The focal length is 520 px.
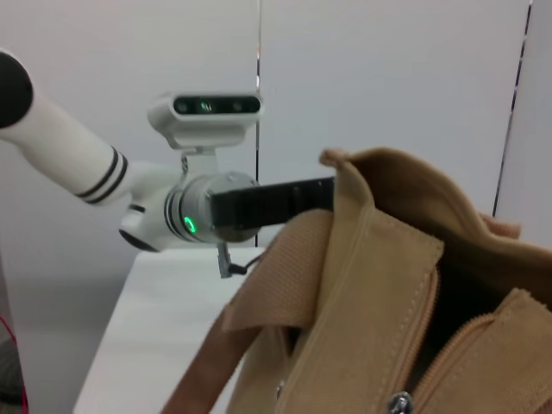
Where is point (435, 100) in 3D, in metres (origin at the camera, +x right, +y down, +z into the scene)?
(0.234, -0.165, 0.799)

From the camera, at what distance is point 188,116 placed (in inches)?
16.36

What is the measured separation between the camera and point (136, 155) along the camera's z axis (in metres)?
0.776

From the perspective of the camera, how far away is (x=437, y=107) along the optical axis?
0.805 m

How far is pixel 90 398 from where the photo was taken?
541 mm

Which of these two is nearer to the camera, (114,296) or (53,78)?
(53,78)

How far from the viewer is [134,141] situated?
0.766 m

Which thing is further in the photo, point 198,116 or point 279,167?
point 279,167

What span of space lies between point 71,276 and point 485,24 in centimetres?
74.3

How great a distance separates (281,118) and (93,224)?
33.4cm

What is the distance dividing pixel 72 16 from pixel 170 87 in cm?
14.8

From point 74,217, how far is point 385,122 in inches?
19.67

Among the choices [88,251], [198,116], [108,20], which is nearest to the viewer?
[198,116]

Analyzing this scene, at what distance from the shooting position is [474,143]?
2.746 feet

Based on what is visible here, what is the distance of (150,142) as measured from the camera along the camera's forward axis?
30.40 inches

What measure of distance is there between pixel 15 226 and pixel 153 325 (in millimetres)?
308

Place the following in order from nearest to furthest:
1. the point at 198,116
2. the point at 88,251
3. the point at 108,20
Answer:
the point at 198,116, the point at 108,20, the point at 88,251

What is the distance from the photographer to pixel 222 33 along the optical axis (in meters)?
0.715

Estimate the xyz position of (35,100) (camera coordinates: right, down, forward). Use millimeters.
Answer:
(-196, -87, 422)

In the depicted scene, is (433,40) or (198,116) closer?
(198,116)

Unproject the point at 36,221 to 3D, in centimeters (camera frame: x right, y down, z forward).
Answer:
(-37.3, 1.9, 80.3)

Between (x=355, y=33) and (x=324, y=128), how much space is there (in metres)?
0.143

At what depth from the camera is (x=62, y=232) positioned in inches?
32.10
